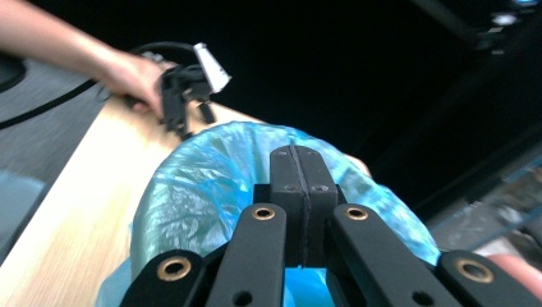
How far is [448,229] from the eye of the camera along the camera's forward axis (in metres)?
1.58

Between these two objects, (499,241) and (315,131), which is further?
(499,241)

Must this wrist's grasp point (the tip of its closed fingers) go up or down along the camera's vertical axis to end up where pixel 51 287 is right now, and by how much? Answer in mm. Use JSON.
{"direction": "down", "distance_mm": 115}

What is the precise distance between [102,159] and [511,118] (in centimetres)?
143.1

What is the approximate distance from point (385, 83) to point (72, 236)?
1.39 meters

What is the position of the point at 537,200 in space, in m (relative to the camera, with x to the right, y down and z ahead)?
(1.463, 0.257, 1.513)

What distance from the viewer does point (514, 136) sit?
3.651 feet

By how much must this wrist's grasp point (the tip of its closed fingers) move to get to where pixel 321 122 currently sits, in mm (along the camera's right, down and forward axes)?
(266, -173, 1384)

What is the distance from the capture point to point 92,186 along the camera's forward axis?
334 millimetres

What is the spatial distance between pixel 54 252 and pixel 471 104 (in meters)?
1.53

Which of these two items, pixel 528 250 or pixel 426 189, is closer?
pixel 426 189

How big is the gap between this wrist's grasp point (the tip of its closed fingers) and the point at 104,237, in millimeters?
280

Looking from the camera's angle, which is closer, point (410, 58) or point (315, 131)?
point (410, 58)

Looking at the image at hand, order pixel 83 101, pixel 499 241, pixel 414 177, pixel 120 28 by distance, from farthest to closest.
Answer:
pixel 499 241 > pixel 414 177 > pixel 83 101 > pixel 120 28

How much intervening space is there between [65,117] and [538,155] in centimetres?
201.4

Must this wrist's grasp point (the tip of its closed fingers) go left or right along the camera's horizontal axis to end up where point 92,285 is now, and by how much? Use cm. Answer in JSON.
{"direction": "left", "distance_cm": 18.0}

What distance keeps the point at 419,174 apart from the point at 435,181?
0.262ft

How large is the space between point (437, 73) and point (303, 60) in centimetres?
65.8

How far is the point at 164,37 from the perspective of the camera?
45.39 inches

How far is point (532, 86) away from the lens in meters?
1.08

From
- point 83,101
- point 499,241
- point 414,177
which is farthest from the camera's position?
point 499,241

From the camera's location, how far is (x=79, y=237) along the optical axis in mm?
289

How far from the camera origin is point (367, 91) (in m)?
1.39

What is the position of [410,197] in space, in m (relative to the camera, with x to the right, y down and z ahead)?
(0.744, 0.235, 1.463)

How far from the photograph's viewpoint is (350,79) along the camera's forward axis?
133.8 cm

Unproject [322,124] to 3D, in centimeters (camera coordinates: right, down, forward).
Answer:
(28.4, -15.4, 150.5)

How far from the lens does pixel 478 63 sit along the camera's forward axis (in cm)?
121.2
